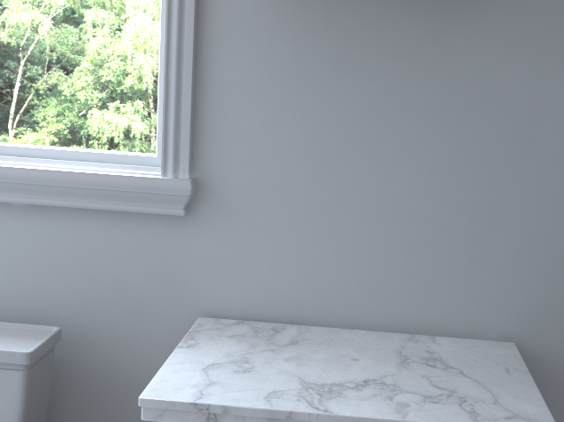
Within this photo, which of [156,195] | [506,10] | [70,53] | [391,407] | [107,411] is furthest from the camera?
[70,53]

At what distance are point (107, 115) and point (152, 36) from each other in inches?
63.2

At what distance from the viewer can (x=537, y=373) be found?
2.03 m

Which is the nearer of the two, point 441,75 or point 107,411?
point 441,75

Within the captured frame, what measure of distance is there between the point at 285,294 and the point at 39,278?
66 cm

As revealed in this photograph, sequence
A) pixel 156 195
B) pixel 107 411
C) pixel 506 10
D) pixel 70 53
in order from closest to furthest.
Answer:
pixel 506 10 → pixel 156 195 → pixel 107 411 → pixel 70 53

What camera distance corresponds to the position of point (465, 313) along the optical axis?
2027 millimetres

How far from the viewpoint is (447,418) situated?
154 cm

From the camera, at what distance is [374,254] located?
203 cm

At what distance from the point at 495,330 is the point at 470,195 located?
0.37 m

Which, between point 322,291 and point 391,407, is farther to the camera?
point 322,291

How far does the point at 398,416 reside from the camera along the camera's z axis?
60.5 inches

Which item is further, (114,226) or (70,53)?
(70,53)

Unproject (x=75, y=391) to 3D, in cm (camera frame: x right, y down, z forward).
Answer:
(-56, 49, 219)

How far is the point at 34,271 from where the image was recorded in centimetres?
215

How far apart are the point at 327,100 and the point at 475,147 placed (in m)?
0.39

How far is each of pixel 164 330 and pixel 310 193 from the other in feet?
1.78

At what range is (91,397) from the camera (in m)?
2.19

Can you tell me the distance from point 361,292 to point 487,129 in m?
0.53

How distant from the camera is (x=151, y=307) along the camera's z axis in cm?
213

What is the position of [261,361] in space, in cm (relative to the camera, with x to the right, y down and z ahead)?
(-4, 34, 180)

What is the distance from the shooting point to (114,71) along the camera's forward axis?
45.9 ft

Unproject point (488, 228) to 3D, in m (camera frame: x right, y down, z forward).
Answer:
(0.53, 0.05, 1.98)
